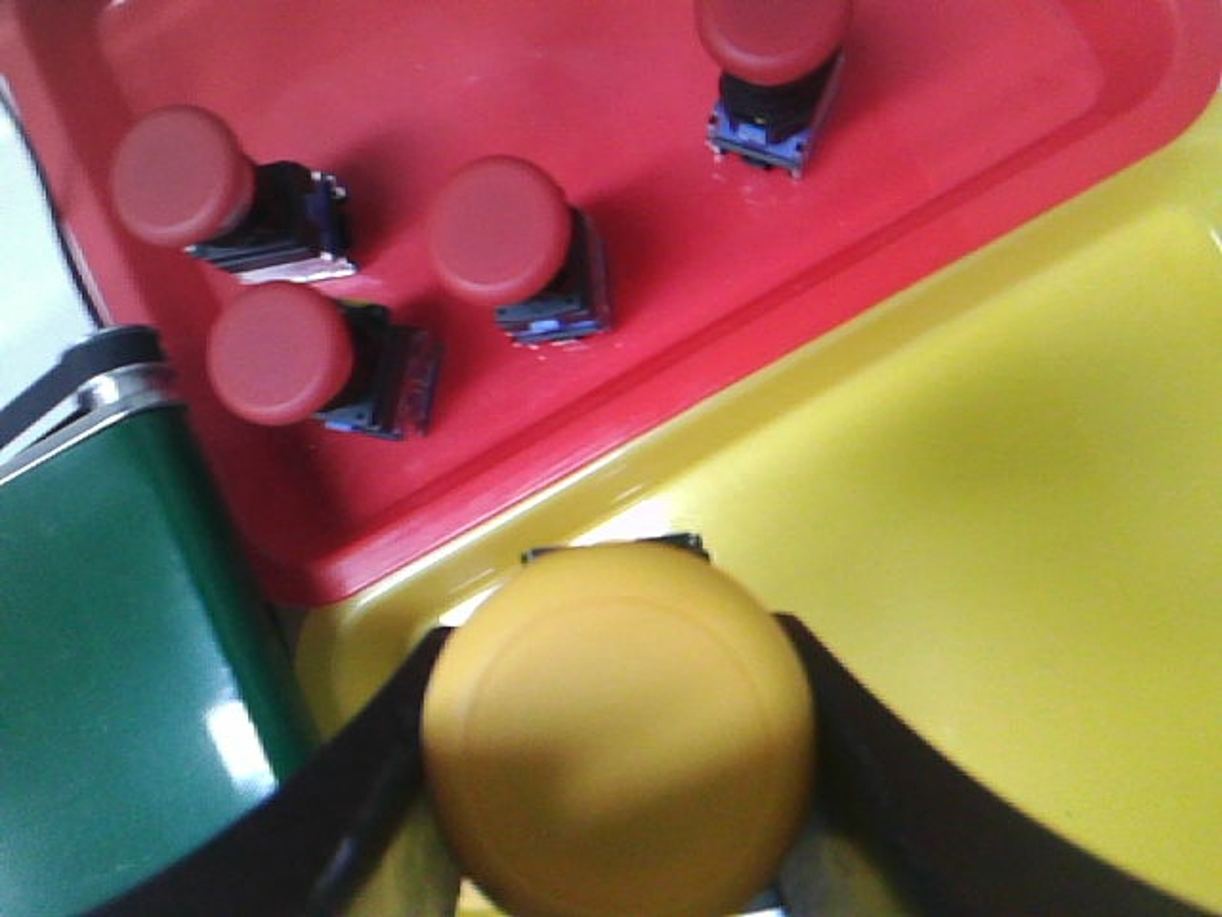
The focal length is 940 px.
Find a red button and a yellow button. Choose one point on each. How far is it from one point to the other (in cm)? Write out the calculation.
Red button: pixel (281, 339), depth ≈ 24.2 cm
Yellow button: pixel (621, 707), depth ≈ 8.5 cm
Offset in the image plane ≈ 9.8 cm
Depth offset = 24.2 - 8.5 = 15.7 cm
Distance = √(offset in the image plane² + depth offset²) = √(9.8² + 15.7²) = 18.5 cm
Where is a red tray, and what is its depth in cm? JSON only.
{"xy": [978, 115], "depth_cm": 28.8}
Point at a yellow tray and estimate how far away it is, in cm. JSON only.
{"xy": [974, 482], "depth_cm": 28.2}
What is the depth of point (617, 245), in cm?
30.5
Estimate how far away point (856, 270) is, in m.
0.262
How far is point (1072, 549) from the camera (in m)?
0.277
